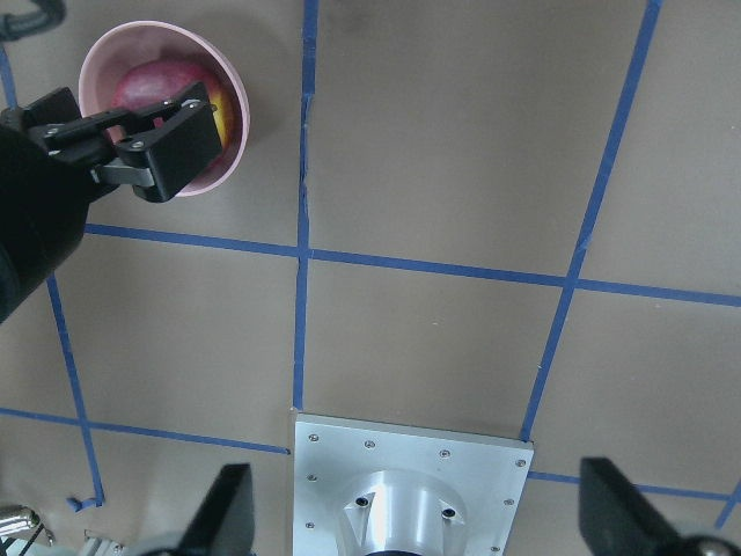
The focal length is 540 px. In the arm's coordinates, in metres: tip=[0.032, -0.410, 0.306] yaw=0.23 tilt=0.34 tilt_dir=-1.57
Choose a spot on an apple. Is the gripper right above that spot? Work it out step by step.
Apple: at (153, 81)
Spot straight below the gripper: (418, 193)
Offset right in the image ~ -0.179 m
Offset up in the image ~ 0.094 m
Image right, in the arm's axes = (cos(yaw), sin(yaw)) = (cos(0.23), sin(0.23)) = (0.974, 0.228)
Image up, in the arm's axes = (-sin(yaw), cos(yaw)) = (-0.228, 0.974)
Move = offset right * image right + offset up * image up = -0.179 * (0.974, 0.228) + 0.094 * (-0.228, 0.974) = (-0.196, 0.051) m
Goal = tip + move = (0.032, -0.410) + (-0.196, 0.051) = (-0.164, -0.359) m
Distance to move = sqrt((-0.196)**2 + 0.051**2) = 0.203 m
Lined up (within 0.02 m)? 0.203 >= 0.02, so no
